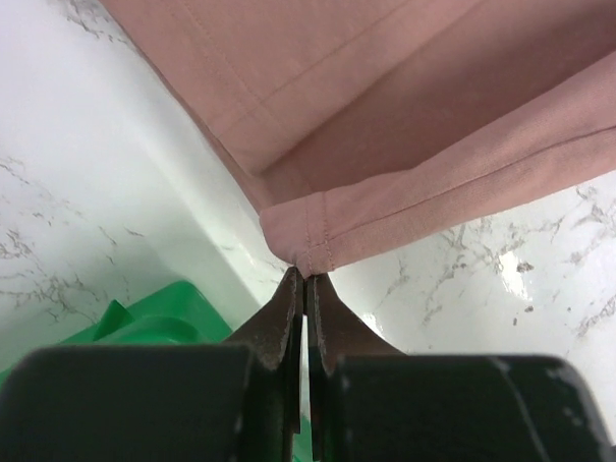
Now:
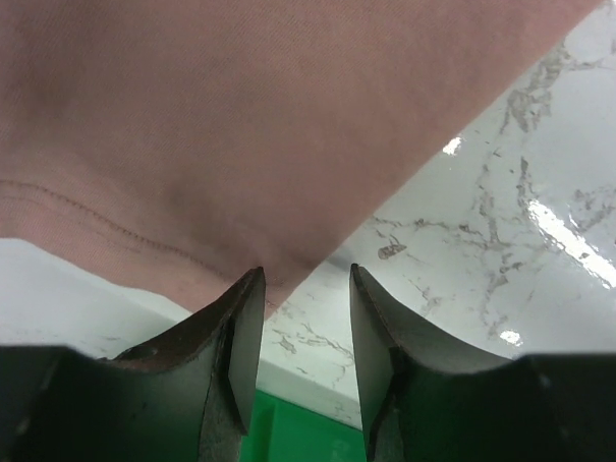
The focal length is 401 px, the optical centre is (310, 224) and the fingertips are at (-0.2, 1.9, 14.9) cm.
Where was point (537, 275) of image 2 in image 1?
[470, 277]
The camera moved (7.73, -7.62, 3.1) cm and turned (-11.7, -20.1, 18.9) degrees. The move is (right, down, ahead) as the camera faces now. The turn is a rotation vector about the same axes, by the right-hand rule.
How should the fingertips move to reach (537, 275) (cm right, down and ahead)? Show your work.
Same point in image 1: (470, 277)
Lens distortion: small
Without the rotation = (470, 277) rotated by (11.7, 20.1, -18.9) degrees = (666, 102)
Disparity in y = 102 - 275 = -173 px
Pixels from centre = 102 - 224 = -122 px
Depth = (focal length · move down - pixels from centre · move ahead) / disparity = (401 · (-7.62) - (-122) · 3.1) / (-173) = (-3055.62 - (-378.2)) / (-173) = -2677.42 / (-173) = 15.5 cm
Right of the camera = (x - centre x) · depth / focal length = (537 - 310) · 15.5 / 401 = 8.8 cm
Down from the camera = (y - centre y) · depth / focal length = (275 - 224) · 15.5 / 401 = 2.0 cm
From the fingertips = (right, down, depth) - fingertips = (8.8, 2.0, 15.5) - (-0.2, 1.9, 14.9) = (9.0, 0.1, 0.6) cm
Between the fingers? no
